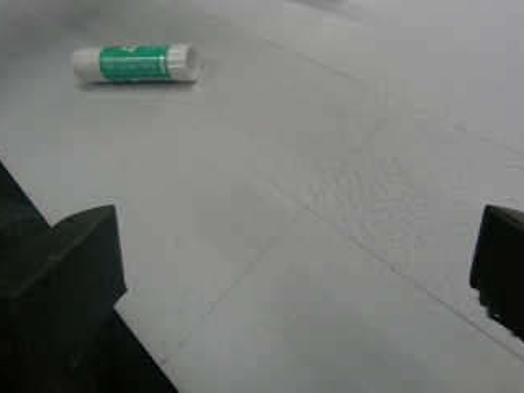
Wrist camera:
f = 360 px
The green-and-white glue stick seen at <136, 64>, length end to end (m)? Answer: 0.098 metres.
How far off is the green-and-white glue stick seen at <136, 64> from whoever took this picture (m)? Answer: 0.255 metres.
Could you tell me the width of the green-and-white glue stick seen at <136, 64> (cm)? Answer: 2.5 centimetres.
